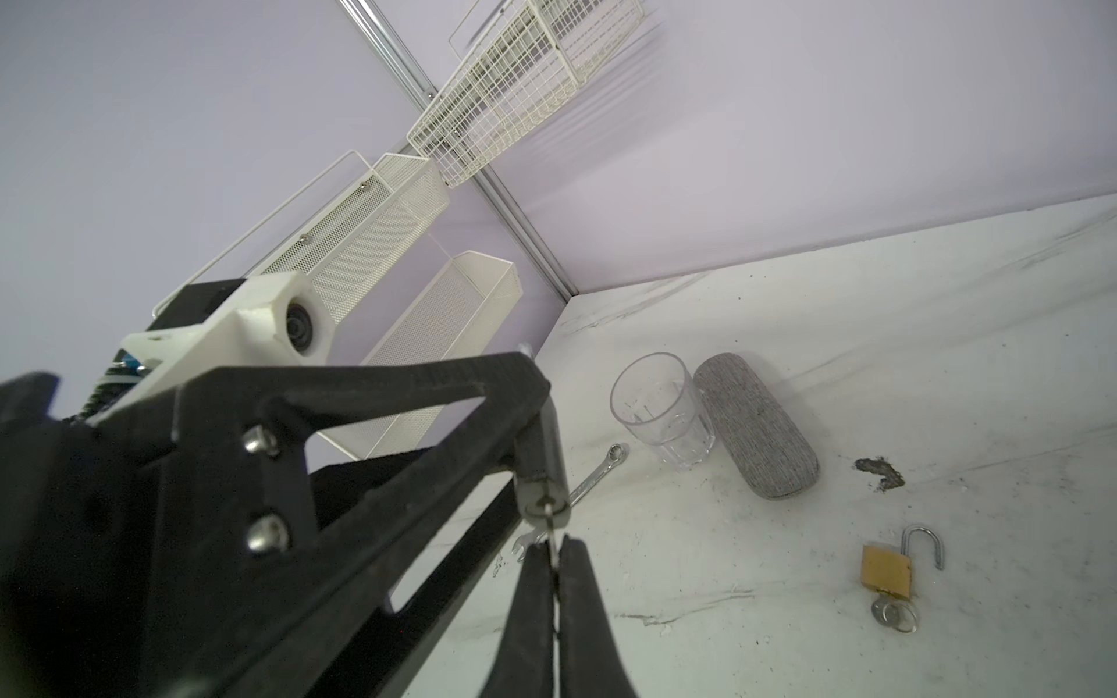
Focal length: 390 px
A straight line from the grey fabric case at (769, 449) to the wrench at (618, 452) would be 17.9 cm long.
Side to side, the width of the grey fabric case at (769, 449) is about 5.8 cm.
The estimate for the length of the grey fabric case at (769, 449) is 15.2 cm.
